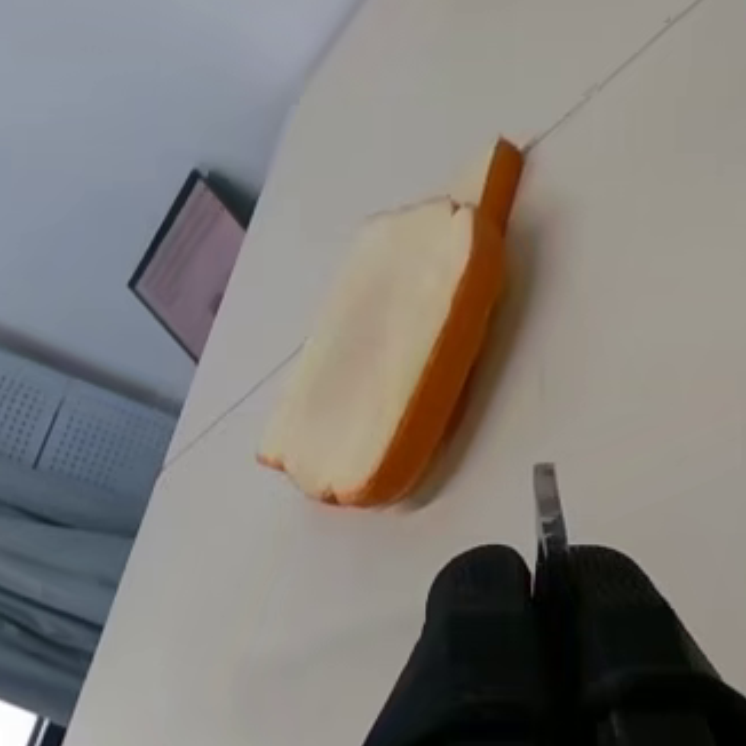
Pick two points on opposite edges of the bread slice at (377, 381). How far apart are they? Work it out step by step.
Real size ≈ 10.5 cm
Edges: (324, 499), (459, 201)
Apparent size = √((459 - 324)² + (499 - 201)²) = 327 px
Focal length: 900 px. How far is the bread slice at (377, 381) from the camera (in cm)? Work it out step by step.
Depth = focal length · real size / apparent size = 900 · 10.5 / 327 = 28.9 cm
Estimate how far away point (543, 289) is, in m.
0.263
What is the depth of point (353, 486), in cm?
27.5
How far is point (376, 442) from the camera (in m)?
0.269
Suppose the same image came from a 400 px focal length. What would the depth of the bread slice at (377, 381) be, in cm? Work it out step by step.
Depth = focal length · real size / apparent size = 400 · 10.5 / 327 = 12.8 cm
